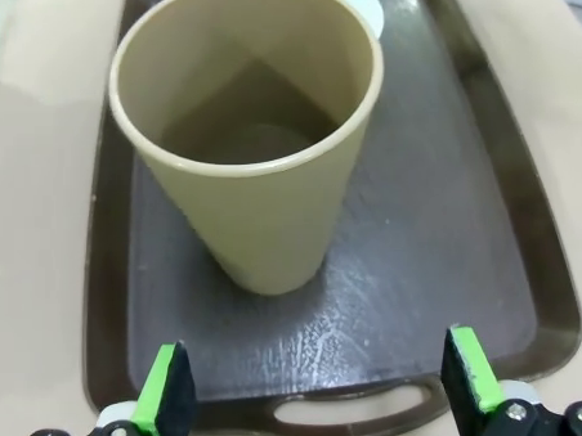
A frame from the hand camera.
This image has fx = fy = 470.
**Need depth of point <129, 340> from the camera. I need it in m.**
0.258

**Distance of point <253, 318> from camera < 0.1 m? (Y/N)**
N

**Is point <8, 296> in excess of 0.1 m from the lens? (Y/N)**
Y

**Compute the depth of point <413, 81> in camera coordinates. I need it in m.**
0.342

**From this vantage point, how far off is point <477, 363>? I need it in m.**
0.111

